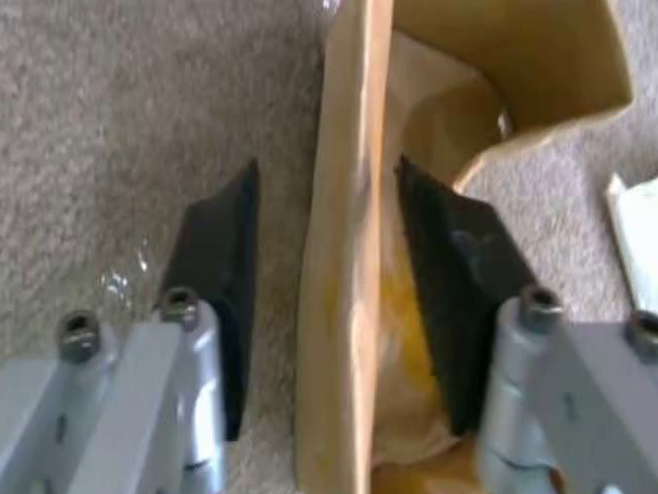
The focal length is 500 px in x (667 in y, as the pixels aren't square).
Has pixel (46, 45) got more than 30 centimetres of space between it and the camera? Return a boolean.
False
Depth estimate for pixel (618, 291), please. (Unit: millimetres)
268 millimetres.
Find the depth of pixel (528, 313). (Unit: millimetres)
82 millimetres.
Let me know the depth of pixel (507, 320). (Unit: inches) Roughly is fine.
3 inches.
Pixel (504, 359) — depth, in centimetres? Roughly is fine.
9 centimetres.
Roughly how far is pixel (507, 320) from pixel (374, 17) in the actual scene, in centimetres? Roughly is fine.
6 centimetres.
